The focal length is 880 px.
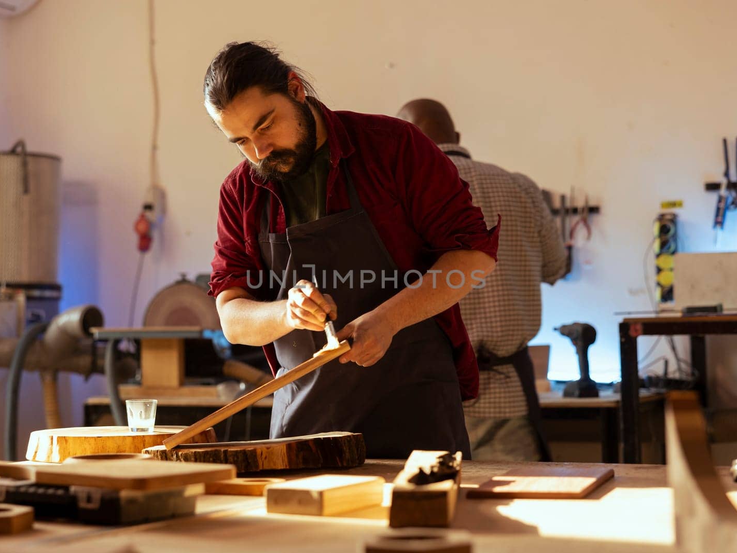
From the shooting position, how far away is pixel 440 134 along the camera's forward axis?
3210 mm

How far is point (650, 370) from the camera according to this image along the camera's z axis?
4.32 m

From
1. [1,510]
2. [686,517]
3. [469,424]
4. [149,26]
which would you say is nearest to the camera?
[686,517]

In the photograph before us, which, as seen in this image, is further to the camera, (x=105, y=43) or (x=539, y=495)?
(x=105, y=43)

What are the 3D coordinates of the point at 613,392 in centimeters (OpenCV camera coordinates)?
(110, 52, 396)

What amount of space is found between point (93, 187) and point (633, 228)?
317 centimetres

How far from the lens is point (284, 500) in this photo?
3.63 feet

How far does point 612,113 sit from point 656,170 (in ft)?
1.19

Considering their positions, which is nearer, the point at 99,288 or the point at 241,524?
the point at 241,524

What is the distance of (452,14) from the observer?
471 cm

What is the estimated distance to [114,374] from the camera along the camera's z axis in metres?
4.07

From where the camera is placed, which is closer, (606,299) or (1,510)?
(1,510)

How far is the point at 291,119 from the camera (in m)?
1.88

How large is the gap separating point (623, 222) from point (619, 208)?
0.24 feet

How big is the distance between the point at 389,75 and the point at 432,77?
25 cm

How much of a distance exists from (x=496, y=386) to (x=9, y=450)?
2587 millimetres

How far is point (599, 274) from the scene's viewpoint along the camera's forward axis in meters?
4.42

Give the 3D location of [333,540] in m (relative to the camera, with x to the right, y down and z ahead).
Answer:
(-0.04, 0.28, 0.95)

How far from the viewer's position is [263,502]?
121cm

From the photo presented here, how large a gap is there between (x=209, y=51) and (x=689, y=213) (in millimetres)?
2838

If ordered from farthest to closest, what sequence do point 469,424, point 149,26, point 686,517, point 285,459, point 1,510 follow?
point 149,26
point 469,424
point 285,459
point 1,510
point 686,517

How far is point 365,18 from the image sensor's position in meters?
4.88

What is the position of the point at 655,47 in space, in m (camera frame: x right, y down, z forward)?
(1.42, -1.13, 4.36)
